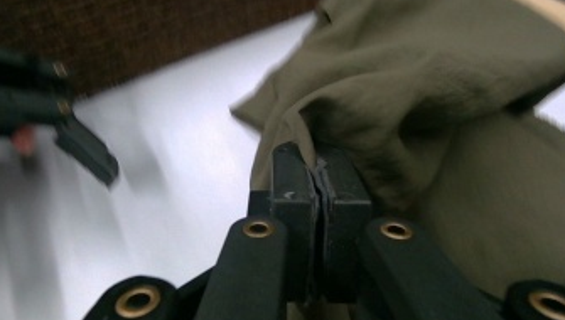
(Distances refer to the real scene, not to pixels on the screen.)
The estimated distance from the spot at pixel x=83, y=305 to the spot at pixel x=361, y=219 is 17.8 centimetres.
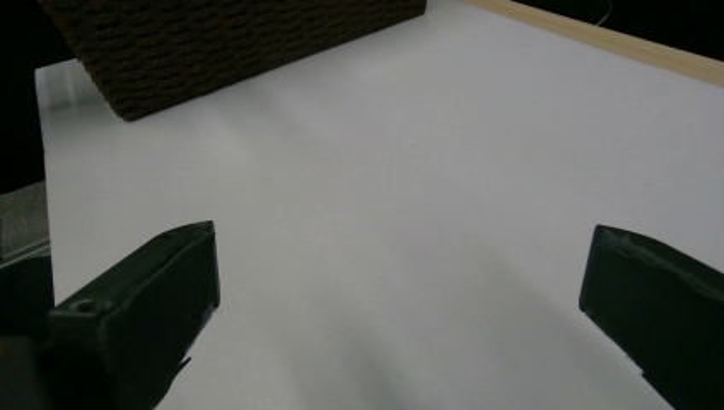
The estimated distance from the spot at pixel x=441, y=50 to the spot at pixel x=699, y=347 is 39.2 centimetres.
